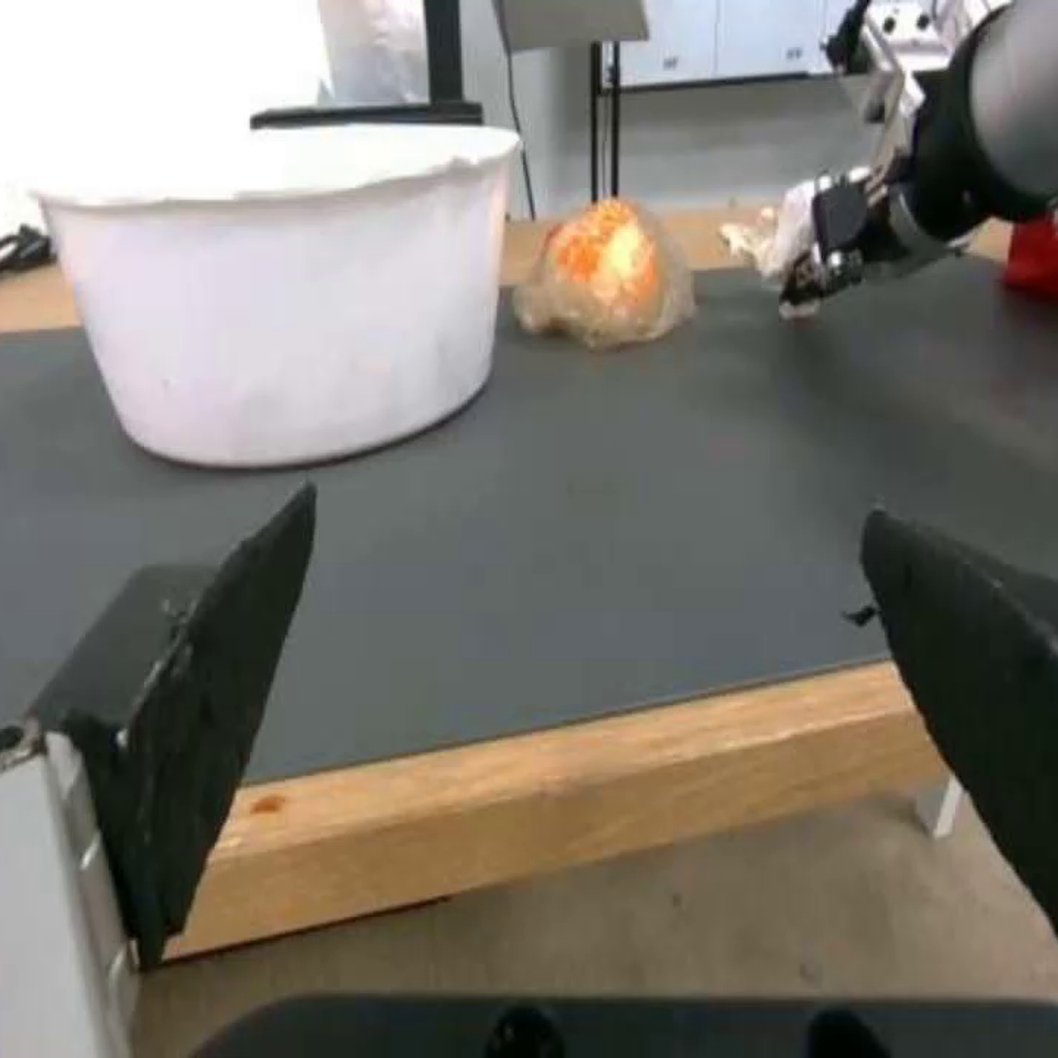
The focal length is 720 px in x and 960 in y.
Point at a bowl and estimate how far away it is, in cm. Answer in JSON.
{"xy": [281, 285], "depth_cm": 26.9}
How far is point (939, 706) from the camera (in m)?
0.110
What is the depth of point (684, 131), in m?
3.041
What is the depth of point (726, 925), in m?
1.037
